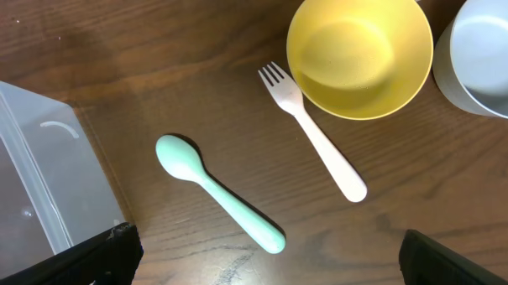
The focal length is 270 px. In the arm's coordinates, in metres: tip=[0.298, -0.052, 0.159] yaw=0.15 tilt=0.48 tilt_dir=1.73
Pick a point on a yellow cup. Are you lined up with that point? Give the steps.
Yellow cup: pixel (361, 40)
Where the gripper would land: (268, 194)
Error right in the picture ≈ 0.091 m
Error up in the picture ≈ 0.151 m
Picture right, in the arm's axes = (cos(yaw), sin(yaw)) = (cos(0.15), sin(0.15)) = (0.989, 0.149)
Picture up, in the arm's axes = (-sin(yaw), cos(yaw)) = (-0.149, 0.989)
Move = error right × picture right + error up × picture up = 0.091 × (0.989, 0.149) + 0.151 × (-0.149, 0.989) = (0.068, 0.163) m
Goal = tip + move = (0.298, -0.052) + (0.068, 0.163) = (0.366, 0.111) m
Distance to move = √(0.068² + 0.163²) = 0.177 m
Lined up (within 0.02 m)? 0.177 ≥ 0.02, so no
